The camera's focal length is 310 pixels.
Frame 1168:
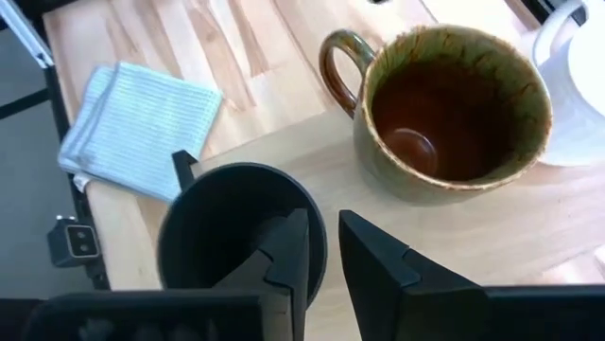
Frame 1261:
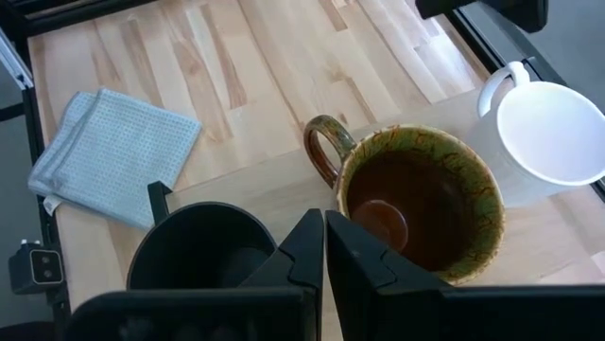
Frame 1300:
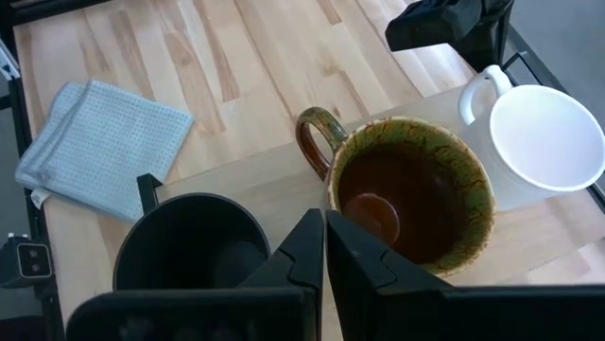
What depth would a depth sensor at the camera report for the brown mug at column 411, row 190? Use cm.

Roughly 23.1 cm.

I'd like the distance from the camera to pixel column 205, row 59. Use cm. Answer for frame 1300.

That's 52.2 cm.

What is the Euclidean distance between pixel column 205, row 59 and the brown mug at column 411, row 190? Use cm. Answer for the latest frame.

Best guess: 43.1 cm.

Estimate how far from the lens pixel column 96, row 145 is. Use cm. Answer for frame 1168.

Approximately 45.0 cm.

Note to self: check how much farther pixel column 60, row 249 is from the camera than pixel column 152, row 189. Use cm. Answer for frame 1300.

Roughly 14.8 cm.

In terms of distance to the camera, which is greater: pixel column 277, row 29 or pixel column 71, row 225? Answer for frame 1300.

The farther one is pixel column 277, row 29.

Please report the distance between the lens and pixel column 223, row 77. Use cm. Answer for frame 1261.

Close to 52.3 cm.

